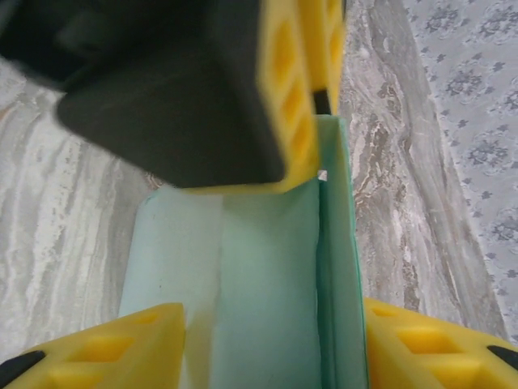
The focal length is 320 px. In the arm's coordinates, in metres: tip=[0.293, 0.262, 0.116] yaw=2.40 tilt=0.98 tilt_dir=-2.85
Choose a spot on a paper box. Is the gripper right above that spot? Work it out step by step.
Paper box: pixel (267, 276)
Going straight down, the gripper lands at: (263, 314)
Error right in the image ≈ -0.002 m
Error up in the image ≈ 0.010 m
Image right, in the arm's axes = (cos(yaw), sin(yaw)) = (cos(2.40), sin(2.40)) = (-0.737, 0.675)
Image up, in the arm's axes = (-sin(yaw), cos(yaw)) = (-0.675, -0.737)
Move = error right × image right + error up × image up = -0.002 × (-0.737, 0.675) + 0.010 × (-0.675, -0.737) = (-0.005, -0.009) m
New position = tip + move = (0.293, 0.262) + (-0.005, -0.009) = (0.288, 0.253) m
Distance to move = √((-0.005)² + (-0.009)²) = 0.010 m
Lined up (within 0.02 m)? 0.010 < 0.02, so yes
